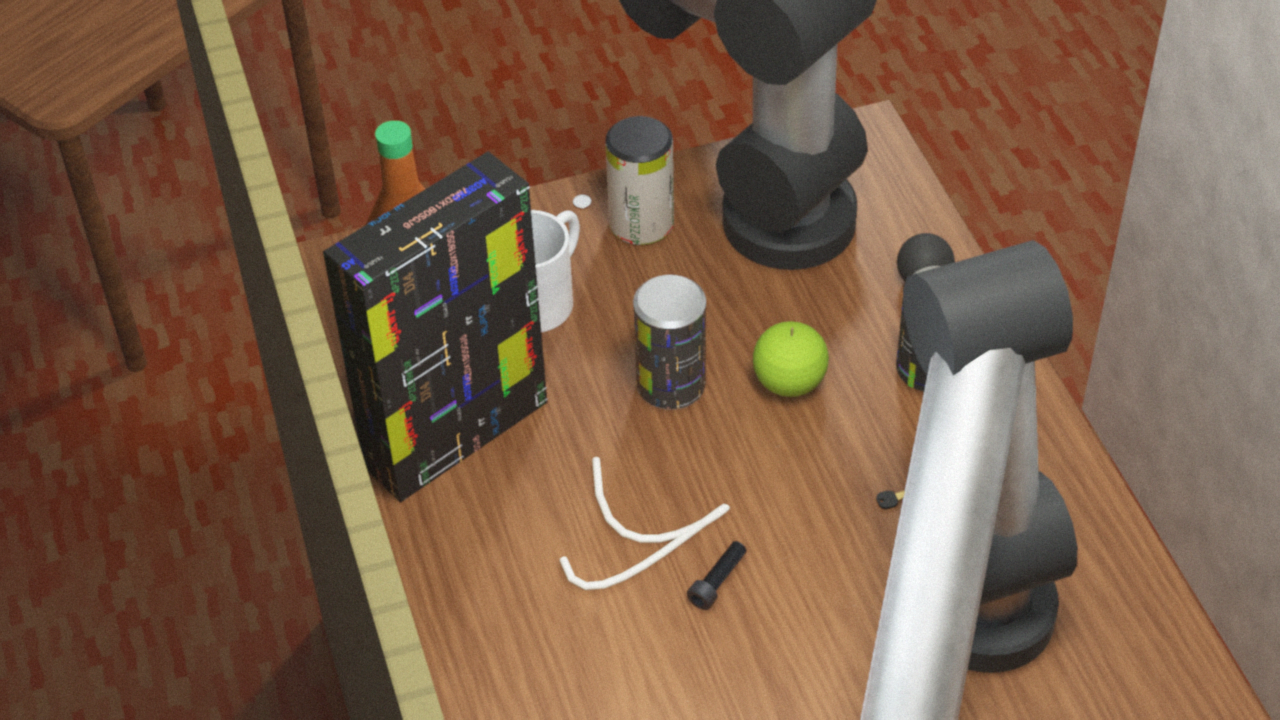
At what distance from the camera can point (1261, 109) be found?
2183mm

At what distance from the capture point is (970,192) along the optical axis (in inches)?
122.84

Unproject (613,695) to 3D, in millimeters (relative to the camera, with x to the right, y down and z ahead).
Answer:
(-22, 283, 1791)

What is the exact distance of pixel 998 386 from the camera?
1.598 m

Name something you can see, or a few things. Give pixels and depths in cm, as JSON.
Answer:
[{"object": "can", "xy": [640, 180], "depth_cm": 206.9}, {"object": "ball", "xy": [923, 254], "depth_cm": 205.1}]

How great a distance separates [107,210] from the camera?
10.287ft

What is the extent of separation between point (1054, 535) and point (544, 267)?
562mm

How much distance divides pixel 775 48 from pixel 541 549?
49.7cm

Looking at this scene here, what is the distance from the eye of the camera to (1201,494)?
2.551 meters

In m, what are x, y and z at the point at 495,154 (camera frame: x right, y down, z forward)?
(-0.218, -0.310, 3.197)

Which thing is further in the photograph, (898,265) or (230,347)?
(230,347)

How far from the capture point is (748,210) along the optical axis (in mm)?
2090

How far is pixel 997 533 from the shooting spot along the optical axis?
170.7 centimetres

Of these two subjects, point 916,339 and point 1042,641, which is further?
point 1042,641

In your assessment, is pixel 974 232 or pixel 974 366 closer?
pixel 974 366

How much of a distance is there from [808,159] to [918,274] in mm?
438

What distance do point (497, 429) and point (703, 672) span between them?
322 millimetres

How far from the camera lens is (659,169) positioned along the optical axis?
2.066 meters
